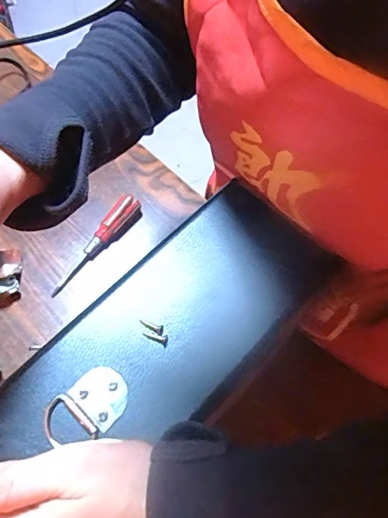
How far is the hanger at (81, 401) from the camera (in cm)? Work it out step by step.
Opposite edges: (47, 440), (124, 380)
Physical size ≈ 5.2 cm
Apparent size = √((124 − 47)² + (440 − 380)²) = 98 px
Focal length ≈ 460 px
Distance from the camera = focal length × physical size / apparent size = 460 × 5.2 / 98 = 24.4 cm
